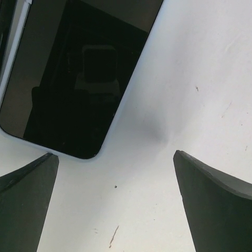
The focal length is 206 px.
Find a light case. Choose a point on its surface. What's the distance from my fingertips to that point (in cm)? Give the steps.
Where the fingertips would meet: pixel (115, 152), depth: about 14.9 cm
Light case: pixel (71, 78), depth: about 12.8 cm
Forward = object depth - fingertip depth = 12.8 - 14.9 = -2.1 cm
Right of the fingertips: about -2.7 cm
Down from the fingertips: about -4.8 cm
Total distance = sqrt(forward^2 + right^2 + down^2) = sqrt((-2.1)^2 + (-2.7)^2 + (-4.8)^2) = 5.9 cm
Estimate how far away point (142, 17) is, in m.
0.125
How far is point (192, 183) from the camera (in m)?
0.110
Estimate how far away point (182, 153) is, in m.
0.132
